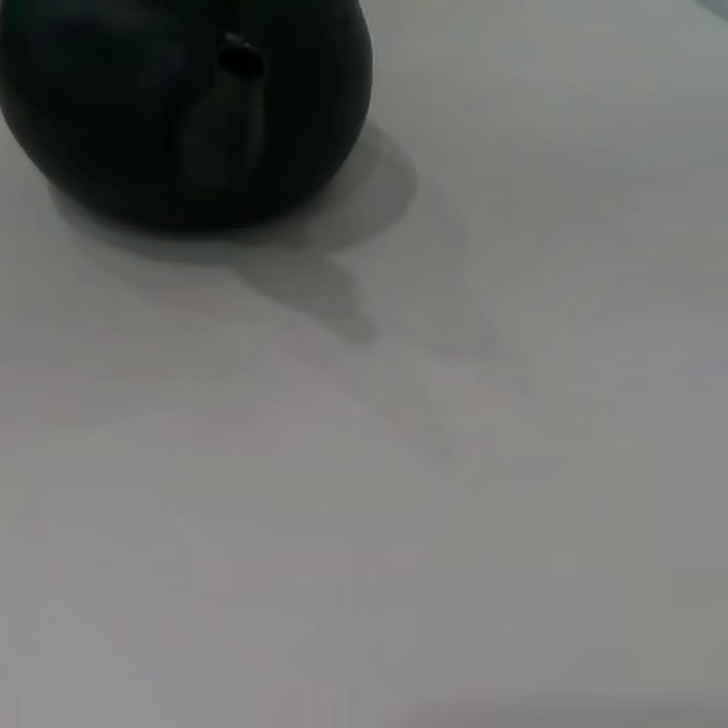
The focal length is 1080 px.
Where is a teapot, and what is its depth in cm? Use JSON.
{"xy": [182, 107], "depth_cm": 33.2}
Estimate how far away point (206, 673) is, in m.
0.255
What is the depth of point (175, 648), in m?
0.260
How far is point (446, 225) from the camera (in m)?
0.407
